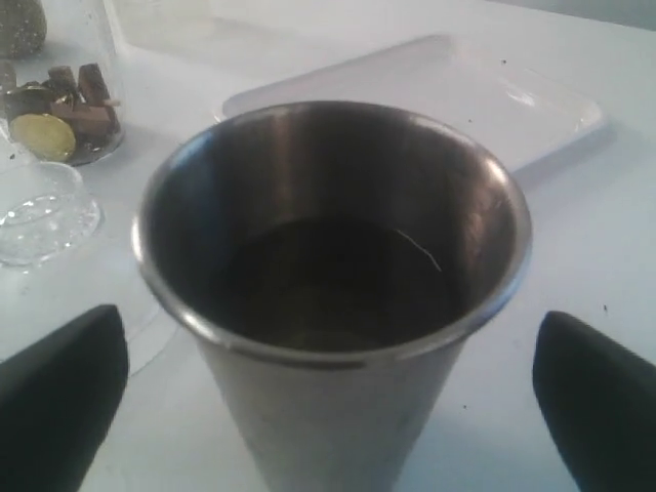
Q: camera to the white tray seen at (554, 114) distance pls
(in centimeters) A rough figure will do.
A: roughly 39 centimeters
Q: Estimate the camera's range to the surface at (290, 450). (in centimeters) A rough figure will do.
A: roughly 13 centimeters
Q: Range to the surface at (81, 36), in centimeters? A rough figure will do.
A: roughly 31 centimeters
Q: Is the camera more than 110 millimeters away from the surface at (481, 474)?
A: yes
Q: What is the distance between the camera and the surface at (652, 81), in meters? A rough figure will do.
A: roughly 0.43 meters
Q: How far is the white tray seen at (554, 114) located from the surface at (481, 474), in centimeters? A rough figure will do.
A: roughly 29 centimeters
